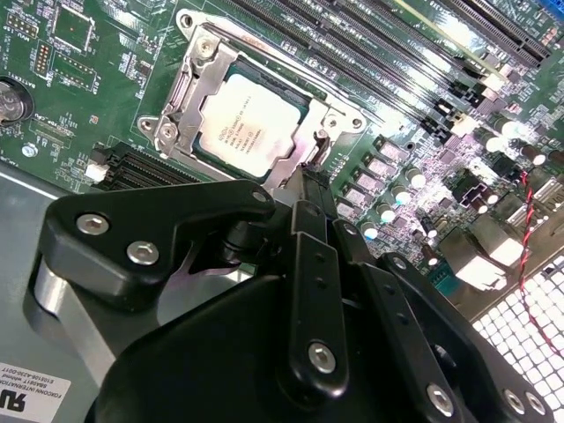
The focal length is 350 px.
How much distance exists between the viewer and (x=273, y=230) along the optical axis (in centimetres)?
11.2

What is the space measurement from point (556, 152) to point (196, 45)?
0.628ft

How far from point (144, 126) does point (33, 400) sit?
129 mm

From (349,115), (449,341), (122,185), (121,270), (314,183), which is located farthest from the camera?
(122,185)

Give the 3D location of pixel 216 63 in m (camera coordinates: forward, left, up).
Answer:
(0.159, 0.030, 0.067)

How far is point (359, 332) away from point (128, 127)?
0.521 feet

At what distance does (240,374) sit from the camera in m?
0.06

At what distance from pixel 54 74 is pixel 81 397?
149 millimetres

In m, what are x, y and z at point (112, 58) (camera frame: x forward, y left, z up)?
(0.166, 0.081, 0.073)

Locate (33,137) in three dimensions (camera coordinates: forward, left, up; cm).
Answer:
(18.8, 13.5, 4.0)

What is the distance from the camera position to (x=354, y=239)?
0.395 feet

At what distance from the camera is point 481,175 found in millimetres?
193

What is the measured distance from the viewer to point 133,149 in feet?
0.62

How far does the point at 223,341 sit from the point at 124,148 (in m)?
0.15

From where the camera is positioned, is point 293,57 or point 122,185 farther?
point 122,185

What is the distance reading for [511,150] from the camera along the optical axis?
18.5cm

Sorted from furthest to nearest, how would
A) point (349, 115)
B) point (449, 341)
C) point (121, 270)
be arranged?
point (349, 115), point (449, 341), point (121, 270)

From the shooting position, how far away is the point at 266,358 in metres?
0.07

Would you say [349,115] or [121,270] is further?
[349,115]

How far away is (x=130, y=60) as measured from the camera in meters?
0.17

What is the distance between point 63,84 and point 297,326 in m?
0.18

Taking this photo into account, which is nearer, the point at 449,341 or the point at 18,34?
the point at 449,341

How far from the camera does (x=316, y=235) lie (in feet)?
0.35
